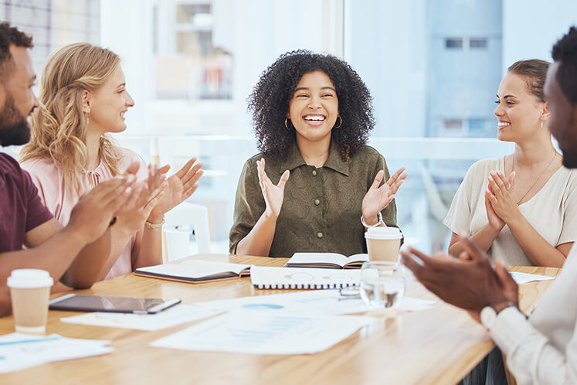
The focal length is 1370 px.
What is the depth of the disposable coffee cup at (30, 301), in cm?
265.9
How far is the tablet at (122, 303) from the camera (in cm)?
285.6
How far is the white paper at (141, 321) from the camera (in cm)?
276.8
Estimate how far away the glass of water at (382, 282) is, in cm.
283.5
